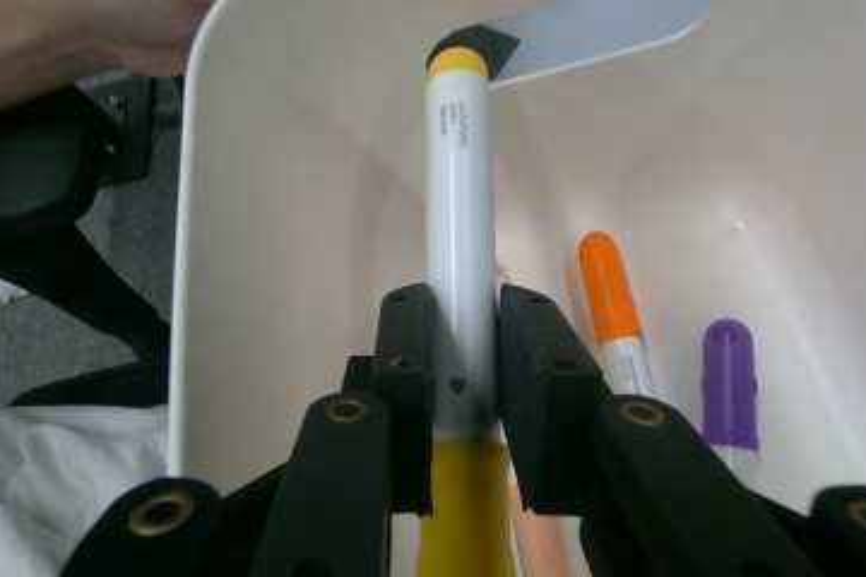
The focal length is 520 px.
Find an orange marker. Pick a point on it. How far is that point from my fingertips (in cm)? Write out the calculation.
Where the fingertips would meet: at (452, 329), depth ≈ 11.2 cm
Orange marker: at (612, 304), depth ≈ 19.7 cm
Ahead = object depth - fingertip depth = 19.7 - 11.2 = 8.5 cm
Right of the fingertips ≈ 6.7 cm
Down from the fingertips ≈ -0.3 cm
Straight-line distance = sqrt(ahead^2 + right^2 + down^2) = sqrt(8.5^2 + 6.7^2 + (-0.3)^2) = 10.8 cm
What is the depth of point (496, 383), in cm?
9.5
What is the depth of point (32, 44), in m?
0.24
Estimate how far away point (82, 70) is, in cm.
26.3
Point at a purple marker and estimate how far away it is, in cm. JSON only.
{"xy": [727, 381], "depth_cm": 18.0}
